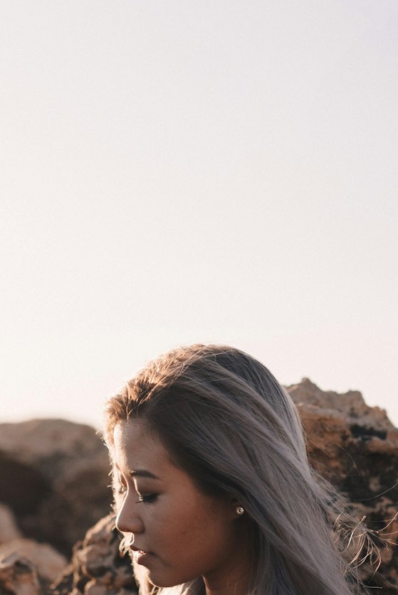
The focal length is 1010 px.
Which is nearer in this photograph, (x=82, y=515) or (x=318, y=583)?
(x=318, y=583)

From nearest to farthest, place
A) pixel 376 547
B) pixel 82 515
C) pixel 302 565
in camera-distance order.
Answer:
1. pixel 302 565
2. pixel 376 547
3. pixel 82 515

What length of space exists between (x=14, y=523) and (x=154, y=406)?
809 cm

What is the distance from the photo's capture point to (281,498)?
2.60m

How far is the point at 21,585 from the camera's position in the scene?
12.5 feet

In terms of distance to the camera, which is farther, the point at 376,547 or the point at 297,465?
the point at 376,547

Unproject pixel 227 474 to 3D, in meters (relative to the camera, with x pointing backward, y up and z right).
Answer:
(-2.59, -0.46, 0.07)

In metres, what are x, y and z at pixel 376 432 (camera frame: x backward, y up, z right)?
(-3.34, -0.45, 0.59)

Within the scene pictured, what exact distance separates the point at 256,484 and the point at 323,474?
73cm

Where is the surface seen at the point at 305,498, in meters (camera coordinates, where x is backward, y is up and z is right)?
(-2.65, -0.54, 0.28)

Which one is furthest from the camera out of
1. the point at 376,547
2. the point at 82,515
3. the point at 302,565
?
the point at 82,515

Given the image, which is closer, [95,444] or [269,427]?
[269,427]

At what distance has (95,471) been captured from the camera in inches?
394

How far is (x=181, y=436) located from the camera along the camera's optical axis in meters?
2.64

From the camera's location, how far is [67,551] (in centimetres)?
995

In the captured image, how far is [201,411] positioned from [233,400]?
9 centimetres

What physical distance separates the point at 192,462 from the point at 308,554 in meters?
0.38

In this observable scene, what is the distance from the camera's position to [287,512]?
2.60 metres

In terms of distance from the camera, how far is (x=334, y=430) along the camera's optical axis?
331 centimetres

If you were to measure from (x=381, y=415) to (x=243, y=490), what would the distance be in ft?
3.25

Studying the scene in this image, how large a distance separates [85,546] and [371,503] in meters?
1.26

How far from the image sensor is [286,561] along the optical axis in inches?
102

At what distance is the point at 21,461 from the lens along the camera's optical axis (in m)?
10.6
